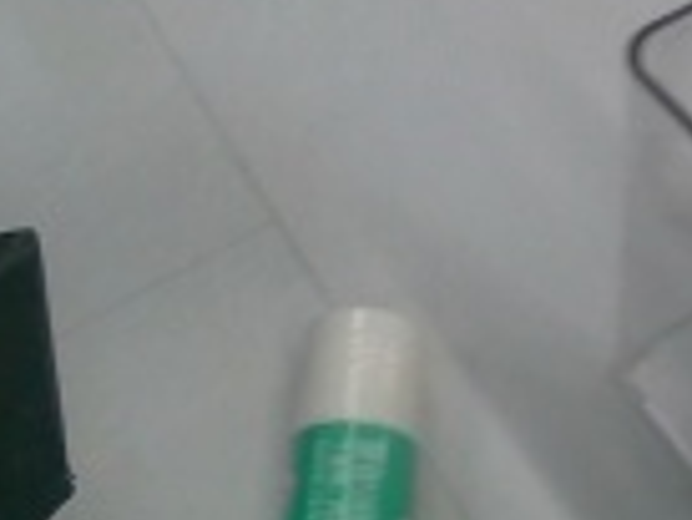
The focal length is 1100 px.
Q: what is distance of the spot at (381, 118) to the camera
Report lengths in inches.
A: It's roughly 11.3 in from the lens.
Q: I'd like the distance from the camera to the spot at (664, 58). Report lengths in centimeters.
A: It's 15.6 cm away.
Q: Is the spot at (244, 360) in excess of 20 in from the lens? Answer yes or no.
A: no
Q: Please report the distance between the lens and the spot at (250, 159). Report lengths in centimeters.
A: It's about 28.6 cm away.
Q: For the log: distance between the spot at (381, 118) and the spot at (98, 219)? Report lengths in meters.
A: About 0.075 m.
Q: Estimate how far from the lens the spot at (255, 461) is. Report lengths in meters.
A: 0.241 m, roughly.
